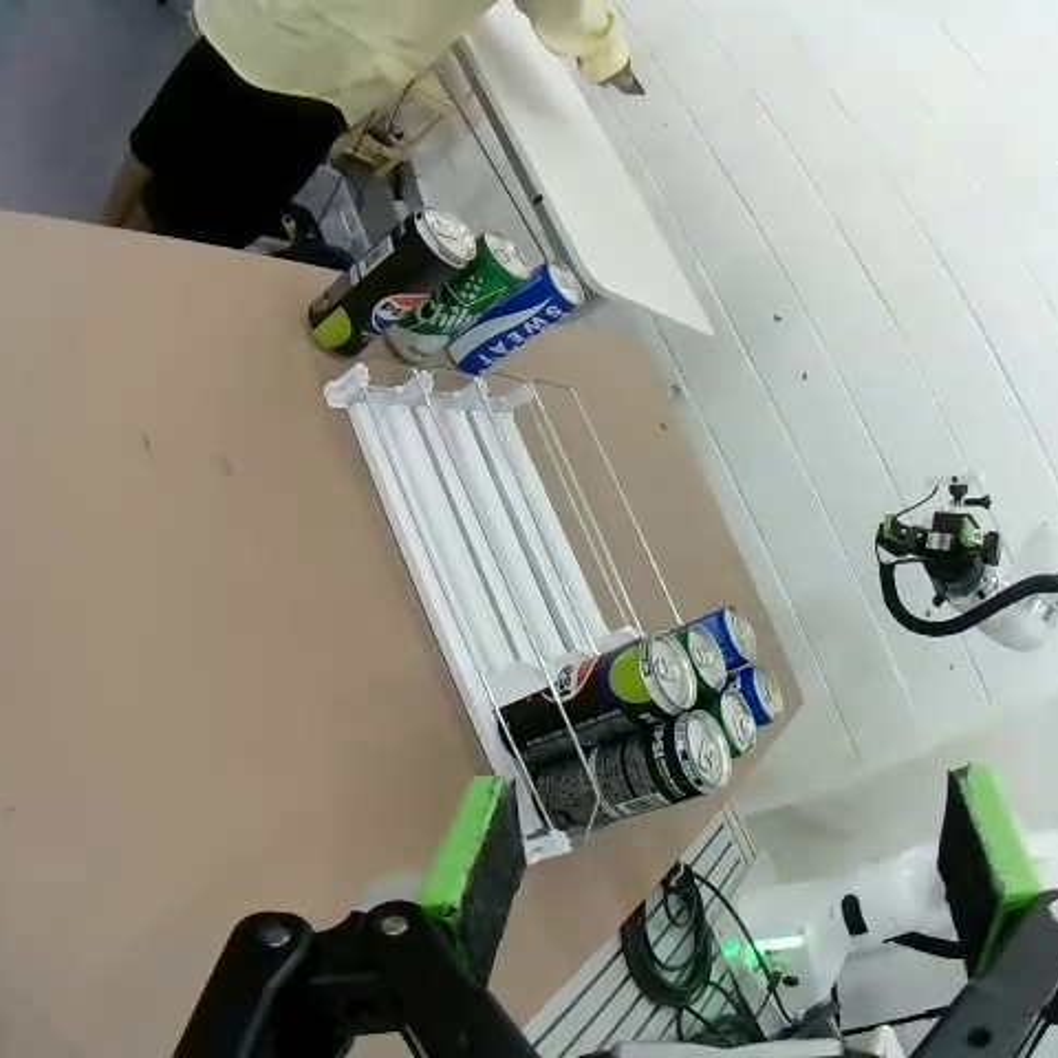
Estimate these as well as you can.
Prompt: After a quarter turn to the left, which edge would the blue-and-white can at x=759, y=688 be closer to, the bottom or top?
Response: Top.

Prompt: A vertical line starts at the photo's centre and slides sideways. To reach a side edge without ever crossing the blue-and-white can at x=759, y=688, which way should it slide, left or right?
Response: Left.

